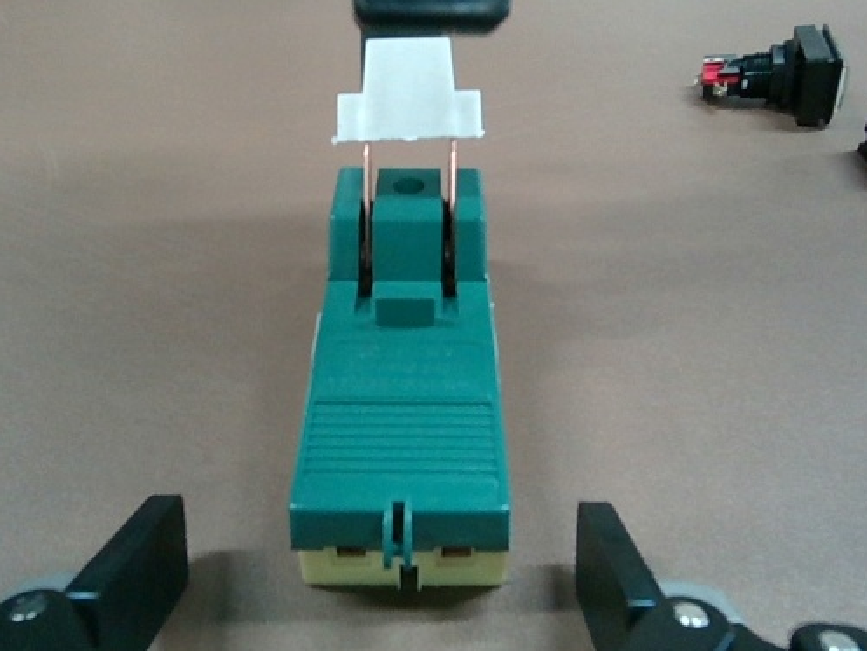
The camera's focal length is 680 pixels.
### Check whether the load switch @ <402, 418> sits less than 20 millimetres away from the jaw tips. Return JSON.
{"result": false}

